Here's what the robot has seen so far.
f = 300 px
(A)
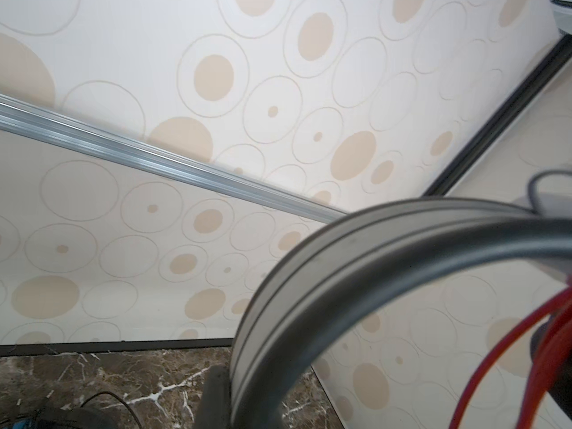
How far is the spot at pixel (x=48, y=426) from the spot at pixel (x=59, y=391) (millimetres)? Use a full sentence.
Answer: Taking depth into account, the spot at pixel (x=48, y=426) and the spot at pixel (x=59, y=391) are 99 millimetres apart.
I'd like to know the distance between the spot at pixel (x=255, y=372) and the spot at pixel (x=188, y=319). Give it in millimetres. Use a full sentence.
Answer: As the crow flies, the spot at pixel (x=255, y=372) to the spot at pixel (x=188, y=319) is 718 millimetres.
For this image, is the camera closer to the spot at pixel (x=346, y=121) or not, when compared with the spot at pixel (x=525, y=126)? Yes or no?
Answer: yes
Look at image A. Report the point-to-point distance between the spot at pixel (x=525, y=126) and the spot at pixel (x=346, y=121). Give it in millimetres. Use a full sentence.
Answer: Measured point to point, the spot at pixel (x=525, y=126) and the spot at pixel (x=346, y=121) are 462 millimetres apart.
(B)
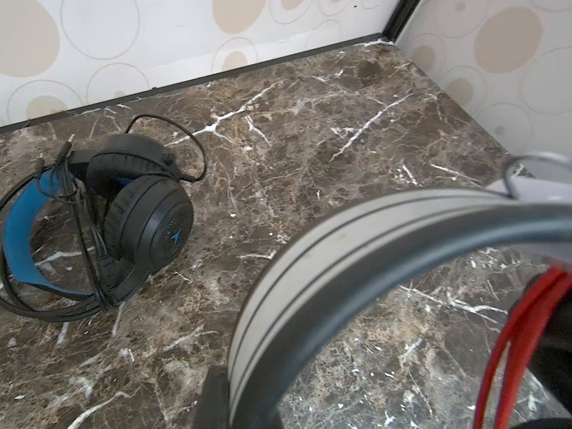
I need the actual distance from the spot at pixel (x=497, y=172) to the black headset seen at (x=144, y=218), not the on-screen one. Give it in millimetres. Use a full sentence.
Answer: Going straight from the spot at pixel (x=497, y=172) to the black headset seen at (x=144, y=218) covers 604 millimetres.
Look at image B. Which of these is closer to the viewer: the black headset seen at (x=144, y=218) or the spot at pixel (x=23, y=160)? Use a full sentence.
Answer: Between the black headset seen at (x=144, y=218) and the spot at pixel (x=23, y=160), the one closer to the camera is the black headset seen at (x=144, y=218).
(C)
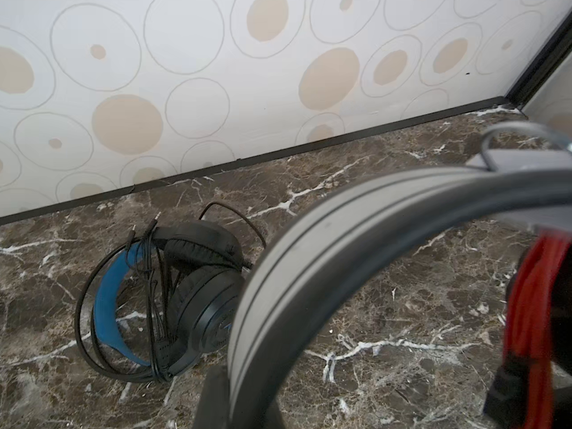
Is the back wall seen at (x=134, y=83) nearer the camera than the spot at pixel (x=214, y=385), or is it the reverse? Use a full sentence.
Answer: Looking at the back wall seen at (x=134, y=83) and the spot at pixel (x=214, y=385), what sits nearer the lens is the spot at pixel (x=214, y=385).
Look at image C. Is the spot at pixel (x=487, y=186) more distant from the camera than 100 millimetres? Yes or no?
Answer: no
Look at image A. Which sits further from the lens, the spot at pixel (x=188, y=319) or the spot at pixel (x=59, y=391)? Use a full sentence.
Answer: Out of the spot at pixel (x=59, y=391) and the spot at pixel (x=188, y=319), the one further from the camera is the spot at pixel (x=188, y=319).
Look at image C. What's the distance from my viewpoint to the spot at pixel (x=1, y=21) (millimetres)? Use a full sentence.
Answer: By my estimate, the spot at pixel (x=1, y=21) is 276 millimetres from the camera.
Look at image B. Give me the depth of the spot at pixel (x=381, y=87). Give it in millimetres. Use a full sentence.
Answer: The camera is separated from the spot at pixel (x=381, y=87) by 631 millimetres.
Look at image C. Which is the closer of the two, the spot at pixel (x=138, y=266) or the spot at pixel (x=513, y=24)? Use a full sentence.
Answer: Of the spot at pixel (x=138, y=266) and the spot at pixel (x=513, y=24), the lower depth value goes to the spot at pixel (x=138, y=266).
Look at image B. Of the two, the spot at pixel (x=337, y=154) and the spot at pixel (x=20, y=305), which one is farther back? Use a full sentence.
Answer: Measured from the camera, the farther of the spot at pixel (x=337, y=154) and the spot at pixel (x=20, y=305) is the spot at pixel (x=337, y=154).
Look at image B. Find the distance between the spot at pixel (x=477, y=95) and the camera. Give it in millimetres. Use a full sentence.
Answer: The distance between the camera and the spot at pixel (x=477, y=95) comes out to 709 millimetres.
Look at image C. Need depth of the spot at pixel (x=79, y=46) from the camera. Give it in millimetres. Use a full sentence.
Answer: The spot at pixel (x=79, y=46) sits 326 millimetres from the camera.
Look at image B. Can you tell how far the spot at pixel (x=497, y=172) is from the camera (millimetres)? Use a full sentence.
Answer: The depth of the spot at pixel (x=497, y=172) is 599 millimetres.
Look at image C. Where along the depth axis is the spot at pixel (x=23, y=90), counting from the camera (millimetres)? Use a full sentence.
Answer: The scene depth at the spot at pixel (x=23, y=90) is 331 millimetres.
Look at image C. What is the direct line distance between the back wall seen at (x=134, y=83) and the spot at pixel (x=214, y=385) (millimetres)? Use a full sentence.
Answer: The real-world distance between the back wall seen at (x=134, y=83) and the spot at pixel (x=214, y=385) is approximately 422 millimetres.
